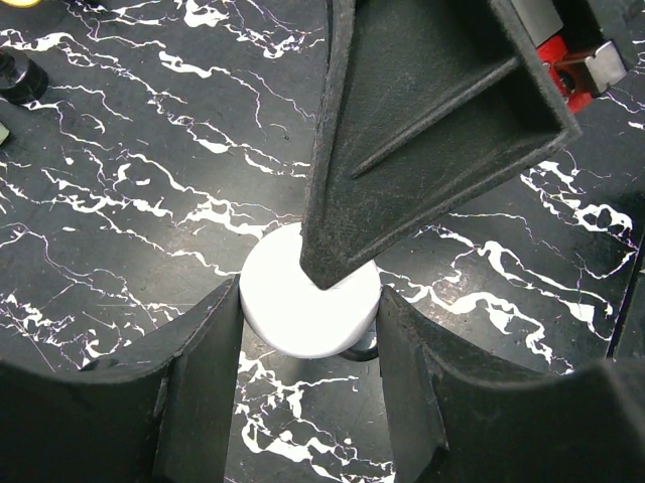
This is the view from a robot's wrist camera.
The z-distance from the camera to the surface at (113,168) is 32.4 cm.
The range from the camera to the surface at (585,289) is 29.4 cm.
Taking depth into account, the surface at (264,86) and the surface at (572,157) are 26.2 cm apart.
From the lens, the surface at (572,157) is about 31.7 cm away.
